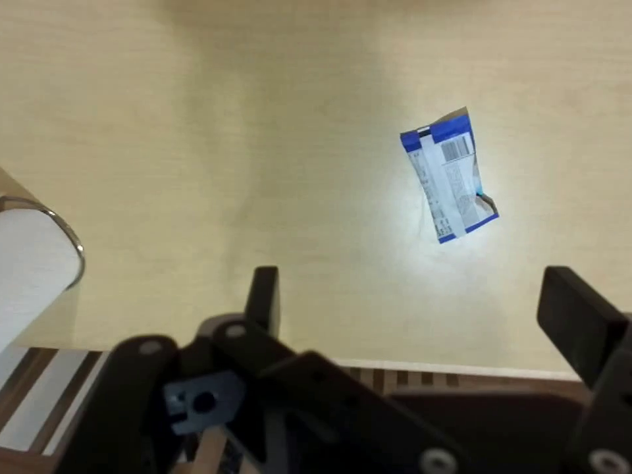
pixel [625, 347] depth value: 4.1 in
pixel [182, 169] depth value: 22.7 in
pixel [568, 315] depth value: 5.6 in
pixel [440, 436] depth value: 2.9 in
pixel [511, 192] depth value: 20.9 in
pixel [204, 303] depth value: 26.9 in
